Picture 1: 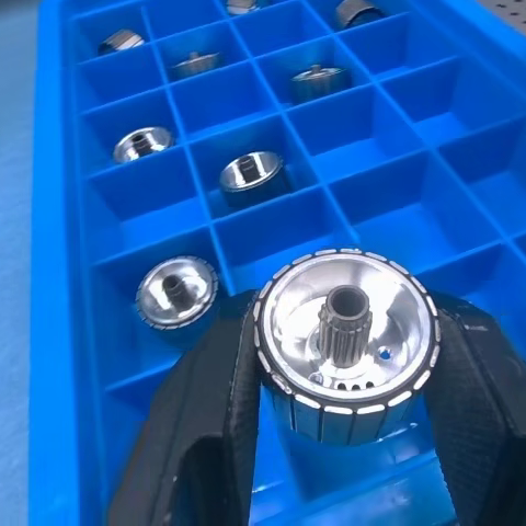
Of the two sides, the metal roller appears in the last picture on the right.
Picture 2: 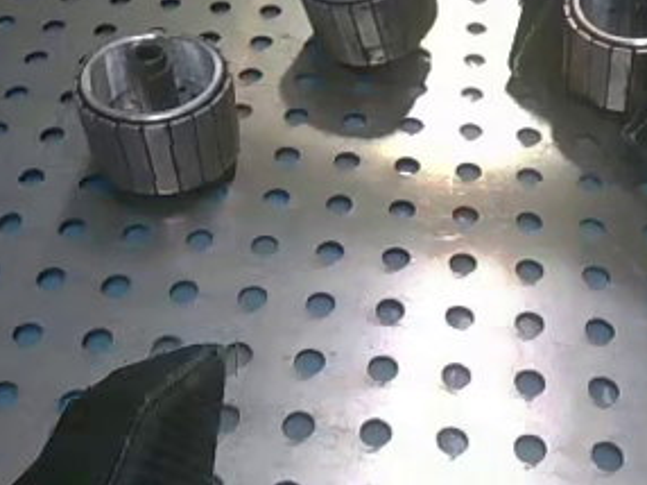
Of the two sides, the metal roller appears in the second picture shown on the left.
